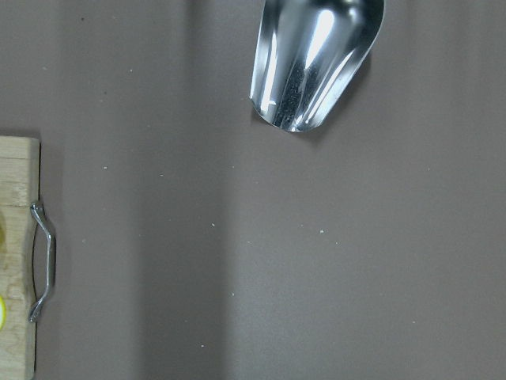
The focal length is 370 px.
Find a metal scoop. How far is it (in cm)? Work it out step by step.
Pixel: (315, 43)
Opposite edges: (256, 54), (357, 68)
Apparent size = √((357 − 256)² + (68 − 54)²) = 102 px
Actual size ≈ 8.7 cm
Distance = focal length × actual size ÷ apparent size = 370 × 8.7 ÷ 102 = 31.6 cm
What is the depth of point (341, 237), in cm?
34.5
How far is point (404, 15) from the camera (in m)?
0.331
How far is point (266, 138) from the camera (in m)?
0.345
